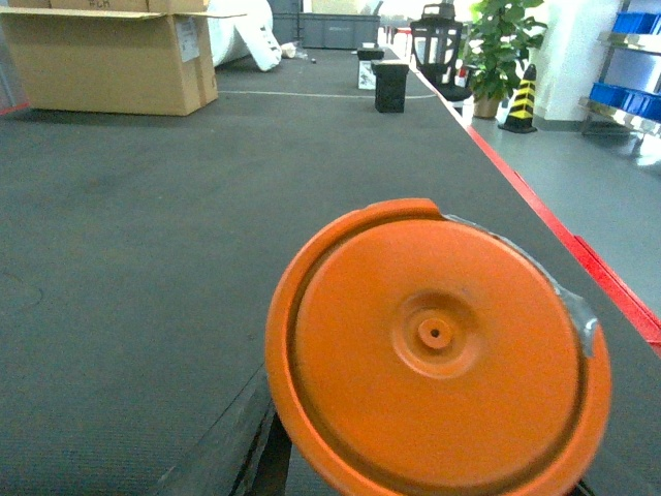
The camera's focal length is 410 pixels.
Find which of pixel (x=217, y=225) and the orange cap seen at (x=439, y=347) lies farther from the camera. Pixel (x=217, y=225) is further.
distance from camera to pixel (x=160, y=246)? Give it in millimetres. It's about 556 millimetres away.
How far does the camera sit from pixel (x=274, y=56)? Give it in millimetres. 1886 millimetres from the camera.
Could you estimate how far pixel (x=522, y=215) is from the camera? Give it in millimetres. Close to 675 millimetres.
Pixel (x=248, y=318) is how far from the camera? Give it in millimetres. Approximately 436 millimetres.
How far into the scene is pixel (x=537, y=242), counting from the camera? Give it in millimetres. I'd estimate 596 millimetres.
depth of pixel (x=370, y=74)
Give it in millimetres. The camera is 1536 millimetres from pixel (x=370, y=74).
